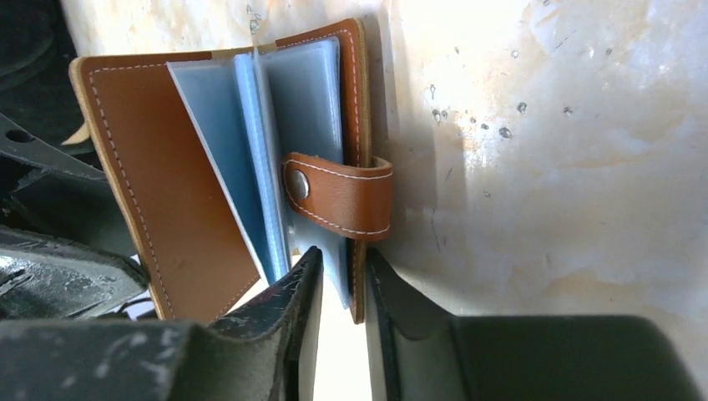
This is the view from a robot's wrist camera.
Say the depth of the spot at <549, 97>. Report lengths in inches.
3.2 in
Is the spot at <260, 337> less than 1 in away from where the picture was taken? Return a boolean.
false
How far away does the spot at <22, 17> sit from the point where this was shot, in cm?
43.1 cm
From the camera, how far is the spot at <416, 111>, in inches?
4.3 in
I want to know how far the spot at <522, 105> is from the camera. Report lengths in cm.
8.6 cm
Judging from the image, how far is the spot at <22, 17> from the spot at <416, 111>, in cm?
56.3 cm
